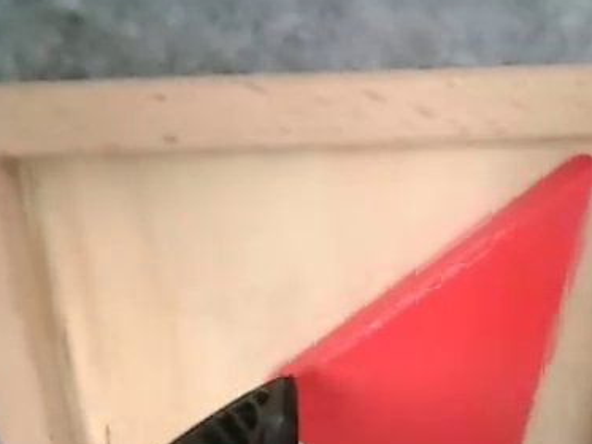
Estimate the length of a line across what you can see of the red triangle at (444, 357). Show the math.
Physical span ≈ 3.8 cm
Edges: (337, 327), (537, 383)
Span in pixels = √((537 - 337)² + (383 - 327)²) = 208 px
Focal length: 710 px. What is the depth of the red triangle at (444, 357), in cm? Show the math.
Depth = focal length × physical span / span in pixels = 710 × 3.8 / 208 = 13.0 cm
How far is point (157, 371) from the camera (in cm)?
13.0
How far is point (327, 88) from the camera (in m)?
0.109
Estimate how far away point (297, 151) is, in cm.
11.7
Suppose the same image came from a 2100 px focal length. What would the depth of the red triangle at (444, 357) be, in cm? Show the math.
Depth = focal length × physical span / span in pixels = 2100 × 3.8 / 208 = 38.4 cm
